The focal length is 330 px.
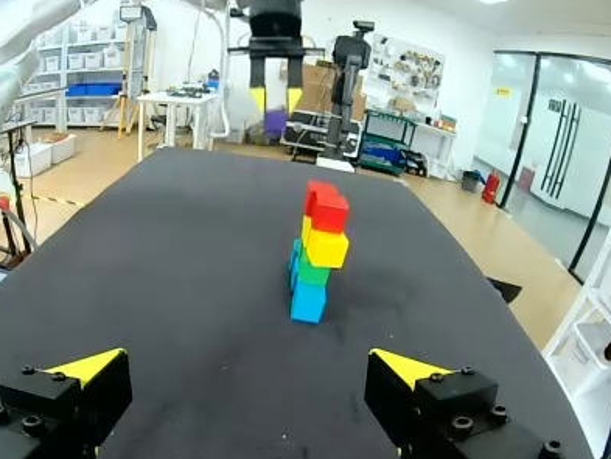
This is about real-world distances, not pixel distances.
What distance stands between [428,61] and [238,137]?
300.5 cm

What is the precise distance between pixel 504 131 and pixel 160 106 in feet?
16.079

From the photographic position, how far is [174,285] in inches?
13.19

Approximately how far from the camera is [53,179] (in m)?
2.253

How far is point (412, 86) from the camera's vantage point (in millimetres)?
4336

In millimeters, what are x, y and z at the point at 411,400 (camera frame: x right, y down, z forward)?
(29, 44, 75)

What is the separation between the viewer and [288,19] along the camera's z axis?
352 mm

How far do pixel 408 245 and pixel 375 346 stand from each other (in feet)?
0.884

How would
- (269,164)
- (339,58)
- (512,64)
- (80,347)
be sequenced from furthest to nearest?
1. (512,64)
2. (339,58)
3. (269,164)
4. (80,347)

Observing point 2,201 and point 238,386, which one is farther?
point 2,201

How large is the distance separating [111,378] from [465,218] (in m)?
3.754

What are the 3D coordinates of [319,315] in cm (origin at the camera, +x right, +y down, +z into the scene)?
(1.5, 8.7, 32.7)

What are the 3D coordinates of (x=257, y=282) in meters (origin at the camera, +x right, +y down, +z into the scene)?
(-0.055, 0.061, 0.375)

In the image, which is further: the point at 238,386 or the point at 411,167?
the point at 411,167

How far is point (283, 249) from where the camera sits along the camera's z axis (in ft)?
1.483

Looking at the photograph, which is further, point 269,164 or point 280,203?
point 269,164

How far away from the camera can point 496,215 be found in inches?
149.56

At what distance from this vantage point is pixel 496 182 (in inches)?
164.23

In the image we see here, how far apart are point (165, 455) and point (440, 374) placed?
7.64 inches

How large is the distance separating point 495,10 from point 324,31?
9.524 ft

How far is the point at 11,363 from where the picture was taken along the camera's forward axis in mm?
177

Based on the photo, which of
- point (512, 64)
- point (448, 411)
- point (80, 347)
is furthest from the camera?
point (512, 64)

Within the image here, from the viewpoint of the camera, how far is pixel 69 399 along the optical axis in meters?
0.053
